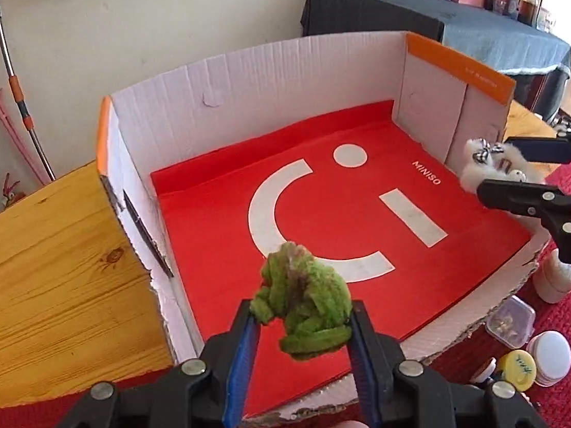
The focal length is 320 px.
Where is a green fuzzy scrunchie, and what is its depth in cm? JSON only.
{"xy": [304, 308], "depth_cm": 10.3}
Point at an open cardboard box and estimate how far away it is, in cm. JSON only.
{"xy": [249, 99], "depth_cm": 24.5}
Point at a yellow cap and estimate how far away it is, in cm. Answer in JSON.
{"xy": [519, 369], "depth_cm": 15.0}
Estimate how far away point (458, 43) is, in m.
0.673
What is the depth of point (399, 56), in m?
0.272
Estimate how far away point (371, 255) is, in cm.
22.1
